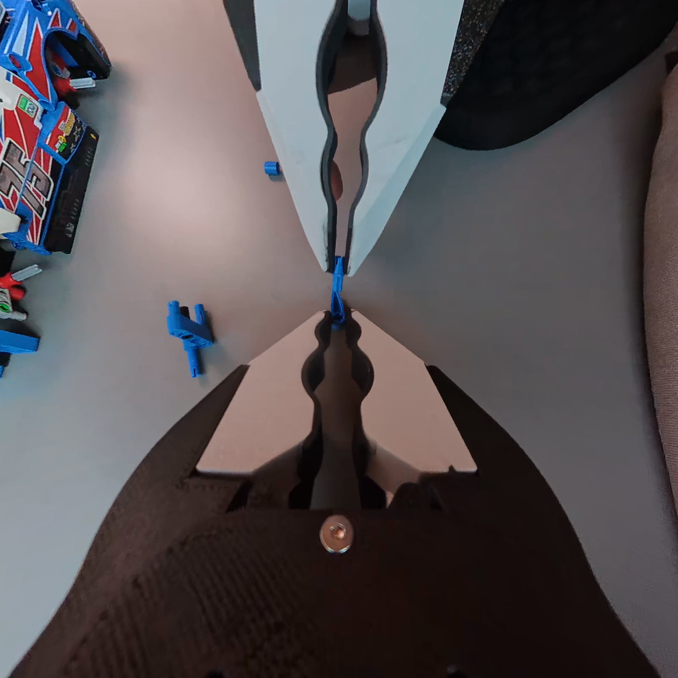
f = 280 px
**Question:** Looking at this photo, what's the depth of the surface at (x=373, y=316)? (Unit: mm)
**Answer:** 155mm

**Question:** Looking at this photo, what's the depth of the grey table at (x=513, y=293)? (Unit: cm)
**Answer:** 15.1cm

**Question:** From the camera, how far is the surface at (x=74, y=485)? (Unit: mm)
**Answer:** 146mm

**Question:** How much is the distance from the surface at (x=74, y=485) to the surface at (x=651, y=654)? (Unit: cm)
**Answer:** 26.4cm

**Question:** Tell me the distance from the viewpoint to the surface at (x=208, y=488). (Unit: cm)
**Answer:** 6.1cm

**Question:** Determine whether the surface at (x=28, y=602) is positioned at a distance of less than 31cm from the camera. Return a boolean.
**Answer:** True

